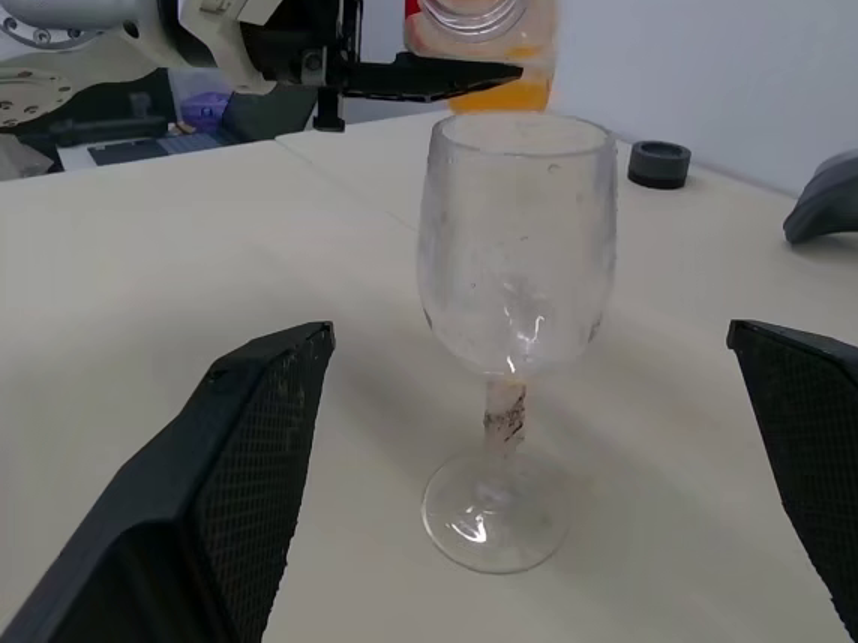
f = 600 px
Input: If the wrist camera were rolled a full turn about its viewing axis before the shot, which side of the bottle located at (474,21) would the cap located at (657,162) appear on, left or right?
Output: right
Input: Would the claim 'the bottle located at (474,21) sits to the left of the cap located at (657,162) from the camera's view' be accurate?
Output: yes
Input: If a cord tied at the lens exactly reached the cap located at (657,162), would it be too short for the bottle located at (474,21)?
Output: no
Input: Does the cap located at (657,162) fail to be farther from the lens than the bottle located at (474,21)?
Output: no
